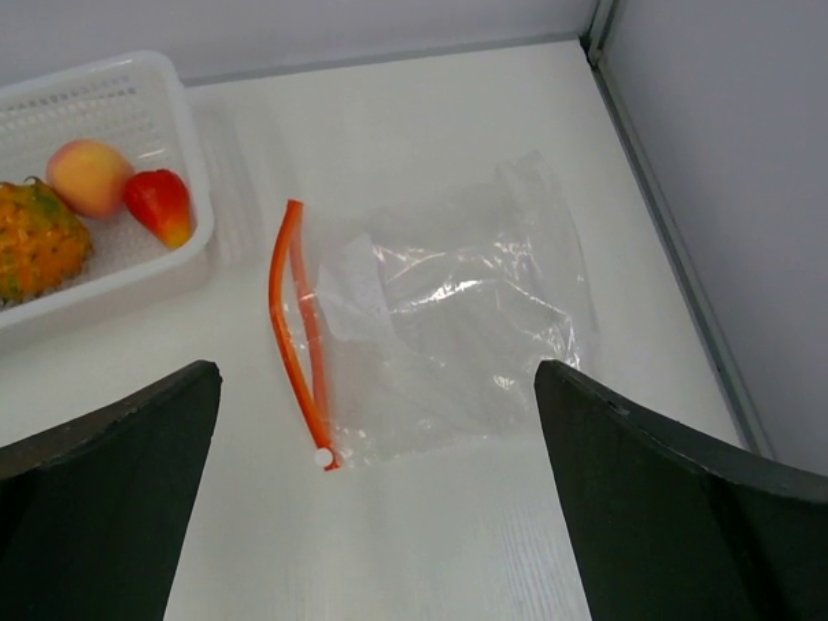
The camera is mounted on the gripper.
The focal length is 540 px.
For the fingers to line up with the pineapple, the hand should shift 31.1 cm to the left.
From the end effector fingertips to the red fruit it is 44.5 cm.
